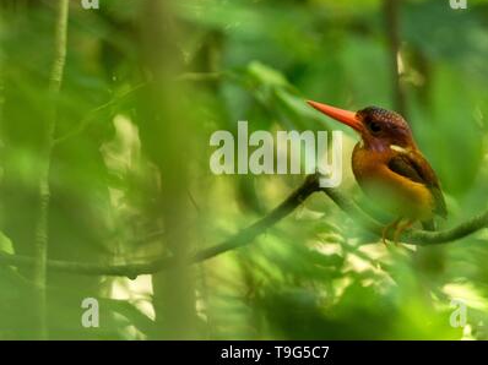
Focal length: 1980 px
the camera and the bird less than 0.7 m apart?
no
Please report the distance between the lens and the surface at (331, 142).
Somewhere near 1.22 m.
What distance separates the surface at (330, 202) from the camera?
I'd say 1.19 m.
How far into the scene is the surface at (87, 158), counting from the camera?
1.21 m from the camera.
